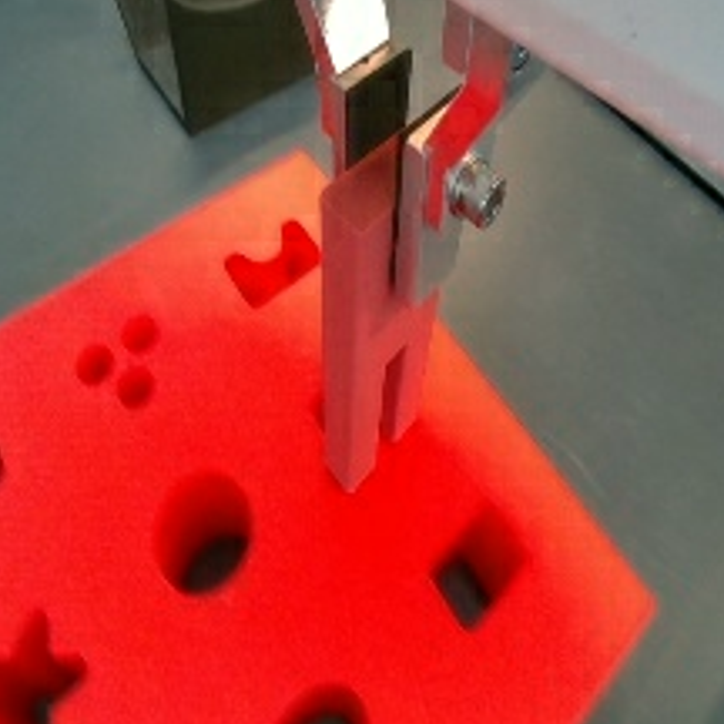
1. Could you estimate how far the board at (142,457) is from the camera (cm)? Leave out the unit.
20.1
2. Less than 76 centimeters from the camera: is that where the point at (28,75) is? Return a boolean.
true
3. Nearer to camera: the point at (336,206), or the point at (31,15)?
point at (336,206)
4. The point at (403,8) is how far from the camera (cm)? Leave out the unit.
45.1
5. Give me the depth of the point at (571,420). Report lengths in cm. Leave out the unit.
28.5
